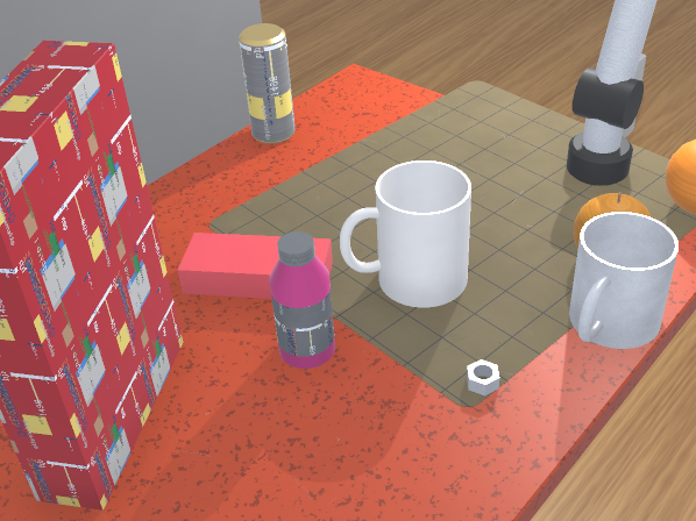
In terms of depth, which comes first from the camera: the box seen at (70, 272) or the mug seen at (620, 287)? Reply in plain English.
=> The box is nearer.
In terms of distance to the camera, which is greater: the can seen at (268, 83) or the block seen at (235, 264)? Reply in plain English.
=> The can is farther.
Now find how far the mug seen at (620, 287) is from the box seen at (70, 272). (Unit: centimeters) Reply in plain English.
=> They're about 43.6 cm apart.
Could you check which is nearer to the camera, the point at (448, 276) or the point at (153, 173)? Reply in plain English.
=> The point at (448, 276) is nearer.
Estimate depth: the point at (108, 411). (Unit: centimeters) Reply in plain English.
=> Estimated at 67.7 cm.
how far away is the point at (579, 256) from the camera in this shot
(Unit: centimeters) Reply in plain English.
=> Maybe 77.2 cm.
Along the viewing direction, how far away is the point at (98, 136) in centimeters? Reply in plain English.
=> It's about 62.2 cm away.
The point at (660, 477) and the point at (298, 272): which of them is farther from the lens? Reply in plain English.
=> The point at (660, 477) is further.
